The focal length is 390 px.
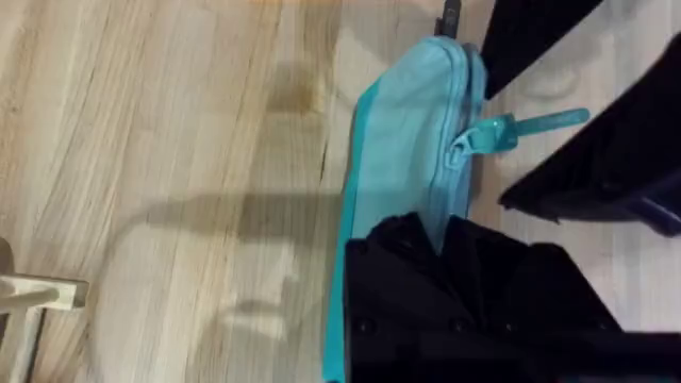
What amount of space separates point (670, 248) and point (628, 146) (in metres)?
0.248

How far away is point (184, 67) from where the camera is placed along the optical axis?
0.282 metres

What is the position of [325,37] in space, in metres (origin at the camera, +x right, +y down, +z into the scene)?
(-0.010, -0.121, 0.297)

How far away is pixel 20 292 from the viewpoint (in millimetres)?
236

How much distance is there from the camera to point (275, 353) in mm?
260

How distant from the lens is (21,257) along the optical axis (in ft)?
0.831

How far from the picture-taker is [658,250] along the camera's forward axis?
299 millimetres

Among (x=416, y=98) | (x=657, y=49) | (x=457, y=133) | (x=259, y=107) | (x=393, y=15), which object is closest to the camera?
(x=457, y=133)

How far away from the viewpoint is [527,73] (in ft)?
1.018

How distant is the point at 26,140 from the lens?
0.264m

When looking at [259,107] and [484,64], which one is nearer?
[484,64]

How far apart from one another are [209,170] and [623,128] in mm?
235

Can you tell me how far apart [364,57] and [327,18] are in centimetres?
4.2

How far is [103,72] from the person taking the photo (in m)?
0.276

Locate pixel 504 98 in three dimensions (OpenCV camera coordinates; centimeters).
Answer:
(13.2, -7.6, 30.5)

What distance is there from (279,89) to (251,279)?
0.138 m

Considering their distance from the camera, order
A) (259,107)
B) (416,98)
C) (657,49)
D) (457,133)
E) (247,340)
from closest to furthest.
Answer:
(457,133), (416,98), (247,340), (259,107), (657,49)

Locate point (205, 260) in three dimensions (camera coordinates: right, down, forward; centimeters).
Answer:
(-9.0, 4.4, 26.4)

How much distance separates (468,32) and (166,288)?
11.68 inches

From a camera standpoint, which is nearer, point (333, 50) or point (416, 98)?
point (416, 98)

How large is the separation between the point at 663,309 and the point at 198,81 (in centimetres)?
38.6

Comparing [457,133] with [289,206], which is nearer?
[457,133]

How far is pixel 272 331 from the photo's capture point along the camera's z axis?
0.262 meters
